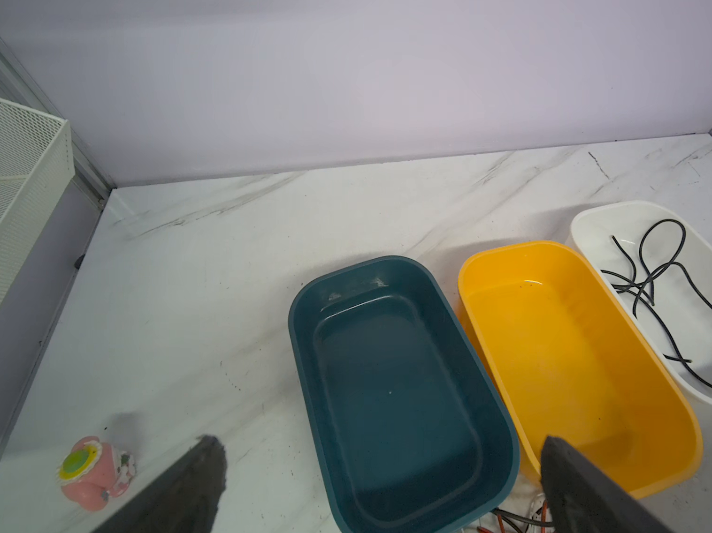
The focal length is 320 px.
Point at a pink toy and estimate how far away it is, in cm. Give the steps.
Location: (95, 473)
Edges: (67, 456), (124, 492)
Apparent size = √((124 - 67)² + (492 - 456)²) = 67 px
Actual size ≈ 6.0 cm
Depth = focal length · actual size / apparent size = 320 · 6.0 / 67 = 28.7 cm
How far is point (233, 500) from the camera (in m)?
0.295
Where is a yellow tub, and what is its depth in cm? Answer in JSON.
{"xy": [583, 383], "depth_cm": 35.8}
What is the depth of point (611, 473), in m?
0.307
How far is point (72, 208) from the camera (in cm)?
47.6
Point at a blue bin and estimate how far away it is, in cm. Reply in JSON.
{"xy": [414, 434], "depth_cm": 32.5}
